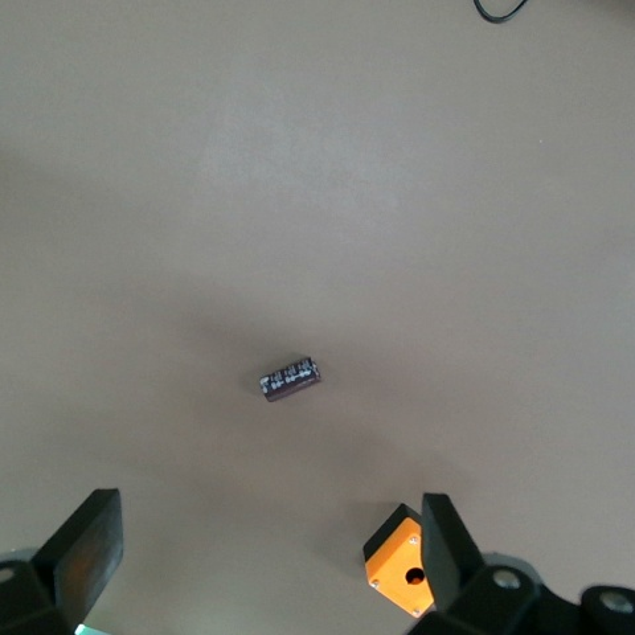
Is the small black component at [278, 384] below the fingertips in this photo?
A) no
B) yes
A
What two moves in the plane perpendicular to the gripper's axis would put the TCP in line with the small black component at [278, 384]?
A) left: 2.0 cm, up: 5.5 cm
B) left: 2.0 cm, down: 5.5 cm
B
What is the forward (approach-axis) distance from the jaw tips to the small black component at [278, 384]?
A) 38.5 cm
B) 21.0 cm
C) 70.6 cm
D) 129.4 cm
A
